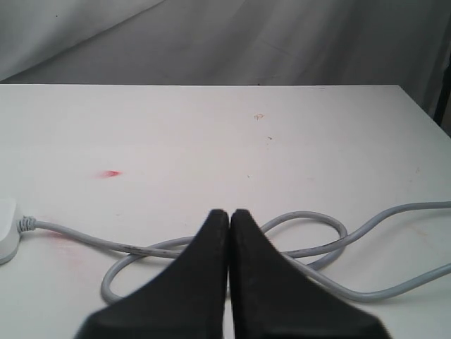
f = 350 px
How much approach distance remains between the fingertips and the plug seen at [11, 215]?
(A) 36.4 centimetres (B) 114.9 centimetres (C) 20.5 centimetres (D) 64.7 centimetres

(C) 20.5 centimetres

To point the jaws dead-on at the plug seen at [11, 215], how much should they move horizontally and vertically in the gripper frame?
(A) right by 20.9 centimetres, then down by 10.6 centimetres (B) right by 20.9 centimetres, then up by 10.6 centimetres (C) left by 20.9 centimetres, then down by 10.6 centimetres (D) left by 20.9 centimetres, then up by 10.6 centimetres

(C) left by 20.9 centimetres, then down by 10.6 centimetres

